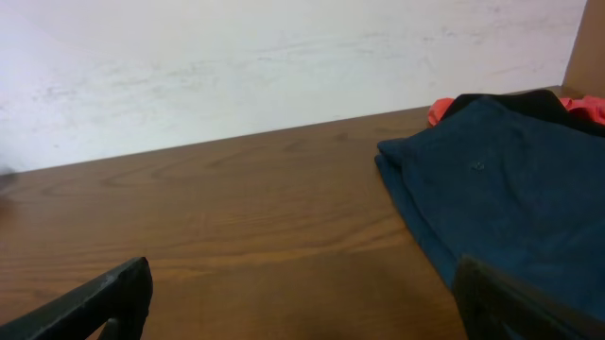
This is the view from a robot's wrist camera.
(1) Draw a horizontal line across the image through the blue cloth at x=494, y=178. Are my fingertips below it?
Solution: yes
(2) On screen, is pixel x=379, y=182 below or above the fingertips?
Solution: above
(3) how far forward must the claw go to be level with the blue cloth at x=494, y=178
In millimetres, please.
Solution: 270
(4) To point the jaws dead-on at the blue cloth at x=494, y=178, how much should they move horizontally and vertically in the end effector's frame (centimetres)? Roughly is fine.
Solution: 24 to the right, 10 down
